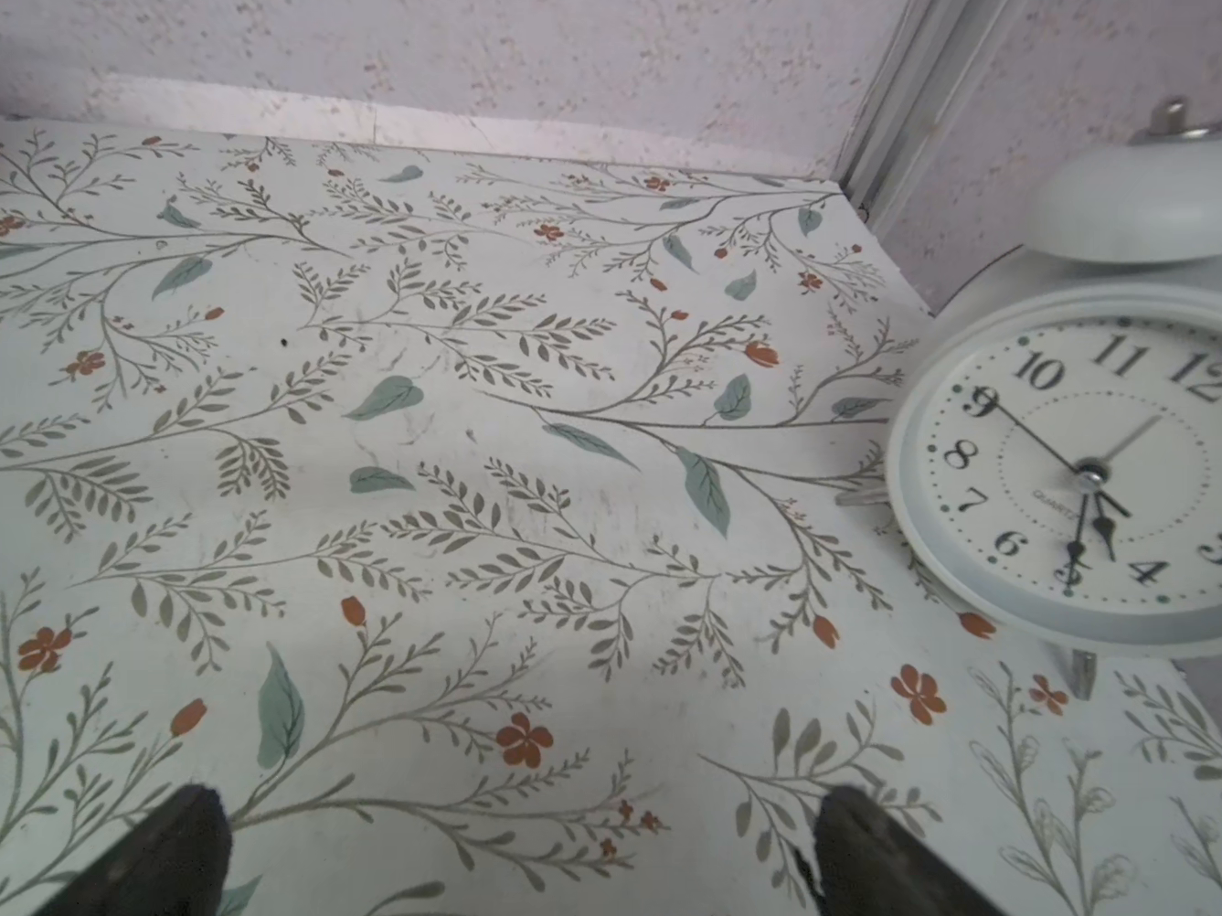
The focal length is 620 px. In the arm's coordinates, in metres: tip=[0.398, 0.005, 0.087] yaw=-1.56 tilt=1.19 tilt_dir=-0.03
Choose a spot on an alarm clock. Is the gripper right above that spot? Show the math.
Alarm clock: pixel (1133, 471)
Spot straight below the gripper: (495, 911)
Offset right in the image ≈ 0.169 m
Offset up in the image ≈ 0.089 m
Image right, in the arm's axes = (cos(yaw), sin(yaw)) = (cos(-1.56), sin(-1.56)) = (0.011, -1.000)
Image up, in the arm's axes = (-sin(yaw), cos(yaw)) = (1.000, 0.011)
Move = offset right × image right + offset up × image up = 0.169 × (0.011, -1.000) + 0.089 × (1.000, 0.011) = (0.091, -0.168) m
New position = tip + move = (0.398, 0.005) + (0.091, -0.168) = (0.489, -0.163) m
Length of the move = √(0.091² + (-0.168)²) = 0.191 m
Lined up (within 0.02 m)? 0.191 ≥ 0.02, so no
